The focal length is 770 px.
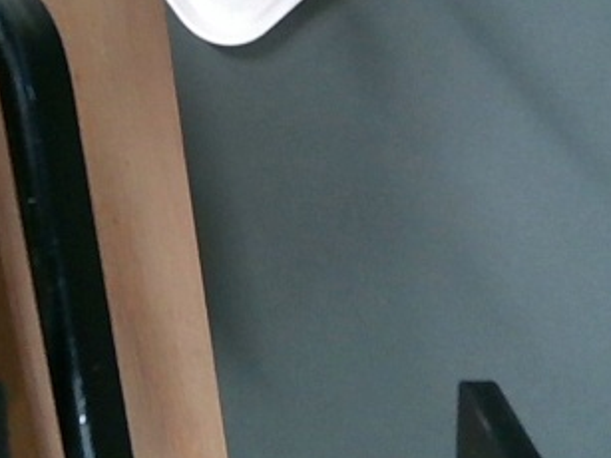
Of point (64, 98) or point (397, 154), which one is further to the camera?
point (397, 154)

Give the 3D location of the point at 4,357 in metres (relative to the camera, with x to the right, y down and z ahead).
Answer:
(-0.063, 0.027, 0.163)

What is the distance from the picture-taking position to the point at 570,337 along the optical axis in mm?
381

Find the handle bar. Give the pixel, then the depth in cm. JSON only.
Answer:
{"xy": [54, 253], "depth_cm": 12.9}

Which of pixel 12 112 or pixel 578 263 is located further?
pixel 578 263

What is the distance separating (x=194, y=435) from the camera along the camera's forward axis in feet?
0.815

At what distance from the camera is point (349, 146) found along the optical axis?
0.389 m

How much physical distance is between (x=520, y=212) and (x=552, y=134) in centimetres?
4.1

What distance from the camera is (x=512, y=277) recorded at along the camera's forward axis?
1.251 feet

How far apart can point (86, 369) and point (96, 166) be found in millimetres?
75

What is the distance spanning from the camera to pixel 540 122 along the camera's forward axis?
351mm

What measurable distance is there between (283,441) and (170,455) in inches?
9.49

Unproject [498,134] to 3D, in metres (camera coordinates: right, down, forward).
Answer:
(0.090, -0.045, 0.360)

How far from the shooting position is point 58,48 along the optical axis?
0.128m

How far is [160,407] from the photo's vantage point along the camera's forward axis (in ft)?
0.747

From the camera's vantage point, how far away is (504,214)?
0.372m

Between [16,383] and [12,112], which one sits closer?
[12,112]

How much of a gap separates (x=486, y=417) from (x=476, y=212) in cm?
25.8
